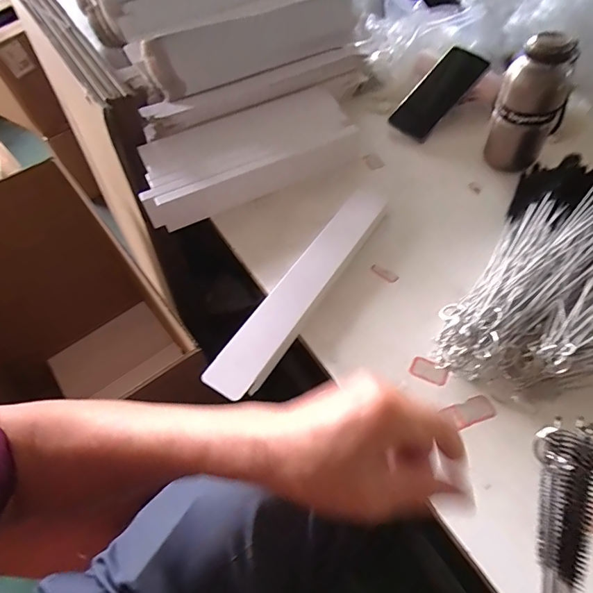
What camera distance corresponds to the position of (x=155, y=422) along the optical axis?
29.9 centimetres

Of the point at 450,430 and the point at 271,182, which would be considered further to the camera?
the point at 271,182

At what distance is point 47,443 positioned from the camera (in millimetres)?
292

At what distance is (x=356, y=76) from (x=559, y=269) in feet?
1.548

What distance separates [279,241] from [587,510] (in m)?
0.445

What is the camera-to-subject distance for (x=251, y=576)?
38.0 centimetres

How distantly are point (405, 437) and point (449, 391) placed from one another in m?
0.186

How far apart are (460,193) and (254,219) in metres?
0.291

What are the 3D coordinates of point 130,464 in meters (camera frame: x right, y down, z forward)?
(-0.115, 0.117, 0.286)

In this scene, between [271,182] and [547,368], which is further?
[271,182]

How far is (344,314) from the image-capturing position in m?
0.477

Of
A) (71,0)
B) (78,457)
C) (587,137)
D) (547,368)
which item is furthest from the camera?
(71,0)

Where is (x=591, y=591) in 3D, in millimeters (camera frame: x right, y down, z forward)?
(224, 224, 313)

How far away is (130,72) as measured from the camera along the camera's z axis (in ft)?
2.306

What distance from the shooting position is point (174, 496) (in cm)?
43.7

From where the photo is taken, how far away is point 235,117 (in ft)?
2.062

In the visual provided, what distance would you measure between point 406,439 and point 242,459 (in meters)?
0.102

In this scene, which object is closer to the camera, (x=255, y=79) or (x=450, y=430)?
(x=450, y=430)

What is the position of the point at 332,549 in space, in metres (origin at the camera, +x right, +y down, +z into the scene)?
(0.035, 0.247, 0.403)

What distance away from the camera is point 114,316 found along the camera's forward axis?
118.0cm

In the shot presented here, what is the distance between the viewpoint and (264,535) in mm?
392

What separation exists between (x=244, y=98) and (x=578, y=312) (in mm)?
526

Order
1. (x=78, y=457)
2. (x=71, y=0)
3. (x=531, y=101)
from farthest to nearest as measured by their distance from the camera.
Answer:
(x=71, y=0) > (x=531, y=101) > (x=78, y=457)
